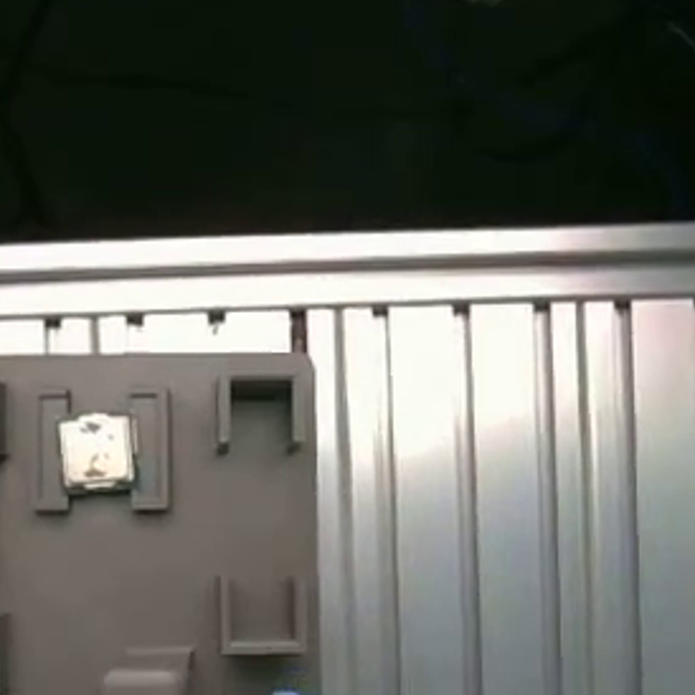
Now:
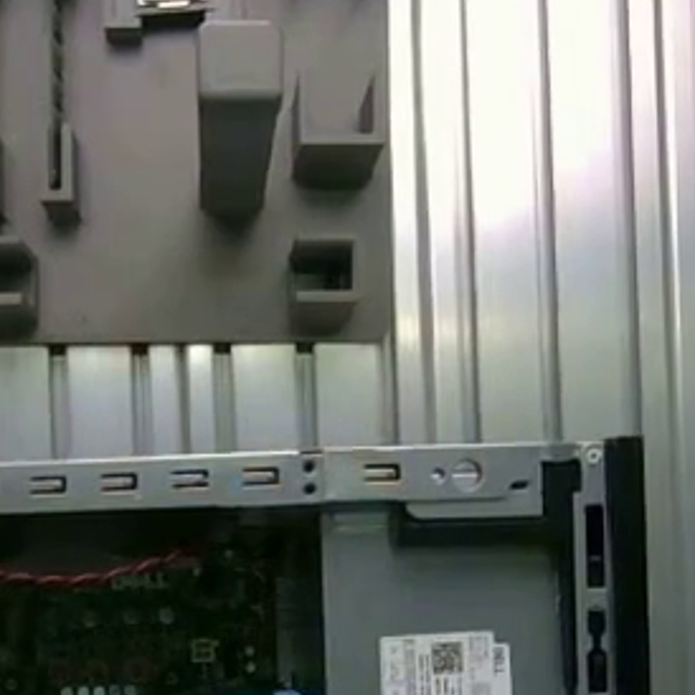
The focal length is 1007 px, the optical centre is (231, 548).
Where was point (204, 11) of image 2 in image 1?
[130, 490]
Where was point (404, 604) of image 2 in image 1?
out of view
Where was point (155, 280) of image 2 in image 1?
out of view
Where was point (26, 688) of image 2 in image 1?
out of view
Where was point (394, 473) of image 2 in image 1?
out of view
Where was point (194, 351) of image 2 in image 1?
out of view
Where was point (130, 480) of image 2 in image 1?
out of view
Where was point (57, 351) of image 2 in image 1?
out of view
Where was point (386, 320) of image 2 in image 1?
out of view
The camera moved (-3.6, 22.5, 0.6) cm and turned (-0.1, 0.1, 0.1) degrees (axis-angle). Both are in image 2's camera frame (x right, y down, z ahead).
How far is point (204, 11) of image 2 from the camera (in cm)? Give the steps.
Same point in image 1: (130, 490)
Lens distortion: small
Corrected for the turn = (130, 490) rotated by (0.1, -0.1, -0.1) degrees = (128, 488)
Disparity in y = 488 - 11 = 477 px
Pixels from centre = 488 - 548 = -60 px
Depth = (focal length · move down - pixels from centre · move ahead) / disparity = (1007 · 22.5 - (-60) · 0.6) / 477 = (22657.5 - (-36)) / 477 = 22693.5 / 477 = 47.6 cm
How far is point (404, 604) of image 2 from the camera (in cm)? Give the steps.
Same point in image 1: out of view, so can't triangulate
Depth ≈ 32.8 cm
